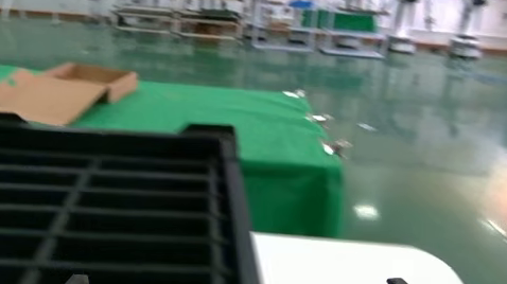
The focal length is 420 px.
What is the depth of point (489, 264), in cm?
181.8
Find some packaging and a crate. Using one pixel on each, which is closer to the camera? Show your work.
Packaging: pixel (119, 83), depth ≈ 122.2 cm
Crate: pixel (13, 208), depth ≈ 38.3 cm
Comparison: 38.3 < 122.2
Answer: crate
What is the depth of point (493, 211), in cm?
225.4
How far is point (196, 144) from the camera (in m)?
0.51
